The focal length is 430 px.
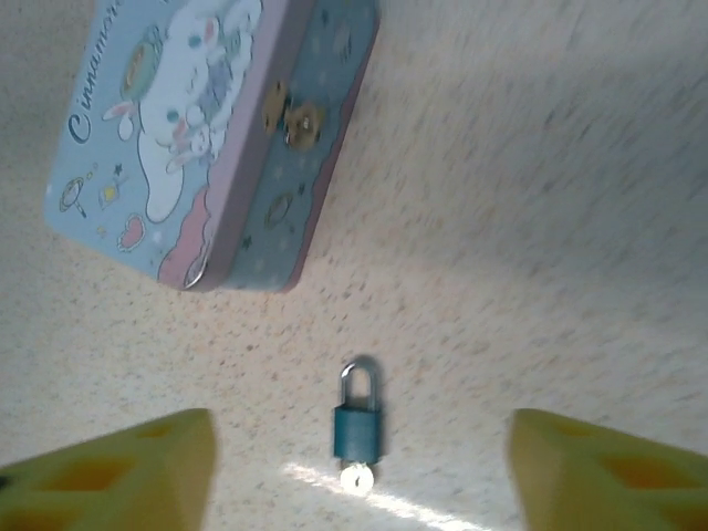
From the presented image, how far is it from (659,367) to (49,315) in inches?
16.17

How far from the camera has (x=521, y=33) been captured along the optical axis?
0.670 ft

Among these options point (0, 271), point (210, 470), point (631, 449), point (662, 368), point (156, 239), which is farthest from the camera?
point (0, 271)

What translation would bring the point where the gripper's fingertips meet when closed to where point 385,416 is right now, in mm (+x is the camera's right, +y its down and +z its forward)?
(13, 38, 122)

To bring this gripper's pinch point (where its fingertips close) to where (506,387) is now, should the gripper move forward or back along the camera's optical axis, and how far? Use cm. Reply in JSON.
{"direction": "forward", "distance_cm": 9.9}

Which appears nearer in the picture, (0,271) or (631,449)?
(631,449)

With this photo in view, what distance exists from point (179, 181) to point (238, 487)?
0.579 ft

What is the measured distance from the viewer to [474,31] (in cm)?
21.4

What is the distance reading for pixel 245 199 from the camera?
0.19m

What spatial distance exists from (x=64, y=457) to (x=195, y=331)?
0.700 ft

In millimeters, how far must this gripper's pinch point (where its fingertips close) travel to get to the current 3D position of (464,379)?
119

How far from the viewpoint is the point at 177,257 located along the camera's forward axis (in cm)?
18.5

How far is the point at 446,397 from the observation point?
20.3 cm

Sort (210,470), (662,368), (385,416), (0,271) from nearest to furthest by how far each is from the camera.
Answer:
(210,470), (662,368), (385,416), (0,271)

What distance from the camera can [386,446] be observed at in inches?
8.41

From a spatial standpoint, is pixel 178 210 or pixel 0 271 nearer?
pixel 178 210

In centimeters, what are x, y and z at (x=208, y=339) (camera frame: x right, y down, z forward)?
(-9.2, 4.3, 27.1)

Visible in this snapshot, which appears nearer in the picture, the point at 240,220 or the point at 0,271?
the point at 240,220

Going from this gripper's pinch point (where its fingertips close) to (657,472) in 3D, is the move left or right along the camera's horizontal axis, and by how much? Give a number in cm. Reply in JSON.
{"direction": "right", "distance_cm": 4.7}

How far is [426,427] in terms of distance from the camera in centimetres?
20.6

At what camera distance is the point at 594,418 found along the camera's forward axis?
0.577ft

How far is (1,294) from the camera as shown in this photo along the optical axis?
0.38 metres

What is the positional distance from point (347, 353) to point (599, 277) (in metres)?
0.12

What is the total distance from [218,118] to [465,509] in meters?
0.20

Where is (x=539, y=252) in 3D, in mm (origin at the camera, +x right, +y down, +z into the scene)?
(81, -8, 192)

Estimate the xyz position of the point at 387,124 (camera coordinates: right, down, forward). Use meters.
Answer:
(0.017, -0.077, 0.230)

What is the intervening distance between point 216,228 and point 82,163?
0.336 feet
